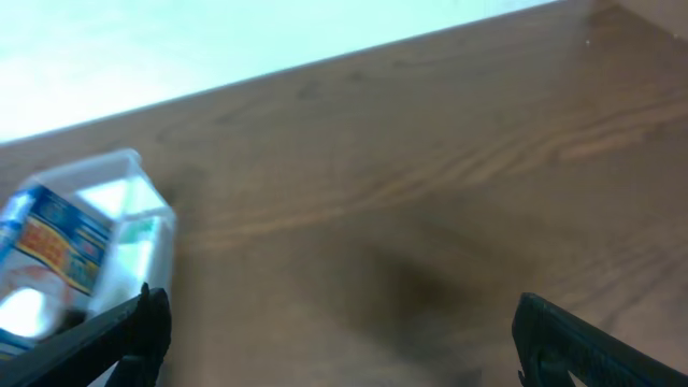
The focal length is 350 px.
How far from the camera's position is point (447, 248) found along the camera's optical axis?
346 millimetres

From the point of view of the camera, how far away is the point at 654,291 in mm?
289

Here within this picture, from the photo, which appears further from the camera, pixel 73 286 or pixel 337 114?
pixel 337 114

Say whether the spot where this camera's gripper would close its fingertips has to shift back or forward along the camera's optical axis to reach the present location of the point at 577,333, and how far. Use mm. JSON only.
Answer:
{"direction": "back", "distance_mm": 23}

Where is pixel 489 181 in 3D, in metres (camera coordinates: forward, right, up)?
(0.388, 0.166, 0.012)

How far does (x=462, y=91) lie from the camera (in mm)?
492

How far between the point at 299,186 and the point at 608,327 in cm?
33.0

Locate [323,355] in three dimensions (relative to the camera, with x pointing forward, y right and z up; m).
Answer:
(0.303, -0.015, -0.142)

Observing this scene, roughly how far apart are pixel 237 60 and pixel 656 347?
0.63 meters

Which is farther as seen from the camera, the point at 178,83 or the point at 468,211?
the point at 178,83

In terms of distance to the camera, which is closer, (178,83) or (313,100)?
(313,100)

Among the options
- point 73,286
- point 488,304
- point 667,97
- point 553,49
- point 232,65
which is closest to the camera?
point 488,304

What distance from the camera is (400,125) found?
0.47 meters

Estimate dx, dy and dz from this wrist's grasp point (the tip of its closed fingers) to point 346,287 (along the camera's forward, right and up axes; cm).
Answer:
(24.5, 0.6, -5.8)

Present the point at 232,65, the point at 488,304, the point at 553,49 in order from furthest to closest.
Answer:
the point at 232,65
the point at 553,49
the point at 488,304

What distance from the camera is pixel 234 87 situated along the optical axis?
1.985 ft

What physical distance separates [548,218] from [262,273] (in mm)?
296

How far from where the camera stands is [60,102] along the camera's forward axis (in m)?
0.59

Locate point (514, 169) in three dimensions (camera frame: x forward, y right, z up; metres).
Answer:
(0.393, 0.196, 0.026)

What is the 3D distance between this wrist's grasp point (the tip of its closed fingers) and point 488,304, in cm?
25.6

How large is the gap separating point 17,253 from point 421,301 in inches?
14.64

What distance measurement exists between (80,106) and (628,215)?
79.9cm

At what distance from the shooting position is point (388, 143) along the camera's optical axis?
0.45 meters

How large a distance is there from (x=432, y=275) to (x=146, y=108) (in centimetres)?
56.6

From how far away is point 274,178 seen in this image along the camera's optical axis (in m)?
0.45

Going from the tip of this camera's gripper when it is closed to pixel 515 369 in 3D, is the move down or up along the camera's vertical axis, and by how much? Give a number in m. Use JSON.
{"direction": "down", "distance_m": 0.104}

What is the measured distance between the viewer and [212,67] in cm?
59.2
